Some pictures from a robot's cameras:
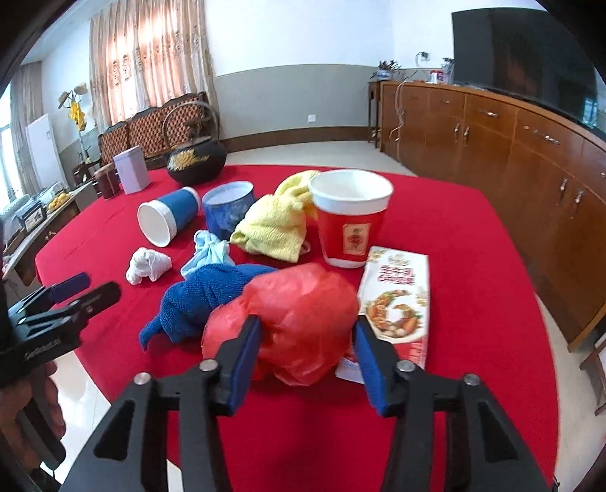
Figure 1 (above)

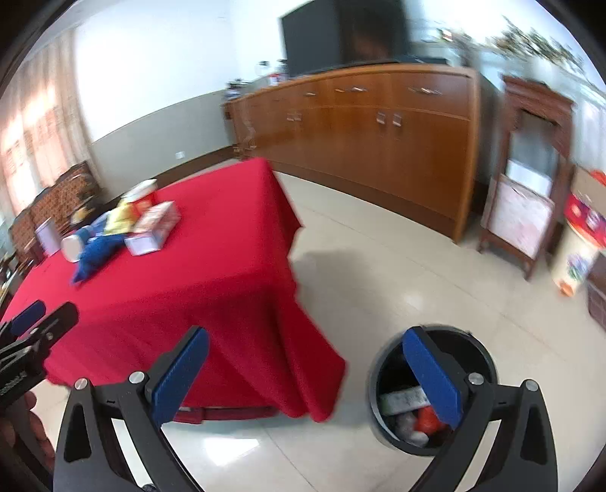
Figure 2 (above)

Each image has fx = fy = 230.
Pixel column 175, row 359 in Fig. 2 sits eight centimetres from the camera.
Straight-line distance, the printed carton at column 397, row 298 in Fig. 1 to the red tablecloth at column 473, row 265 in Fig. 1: fourteen centimetres.
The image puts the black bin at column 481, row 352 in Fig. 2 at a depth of thirty-one centimetres.
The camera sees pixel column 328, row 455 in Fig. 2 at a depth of forty centimetres.
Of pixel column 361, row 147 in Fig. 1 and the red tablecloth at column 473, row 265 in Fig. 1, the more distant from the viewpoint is pixel column 361, row 147 in Fig. 1.
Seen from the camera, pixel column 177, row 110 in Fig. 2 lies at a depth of two hundred centimetres.
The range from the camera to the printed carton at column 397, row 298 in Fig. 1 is fifteen centimetres.
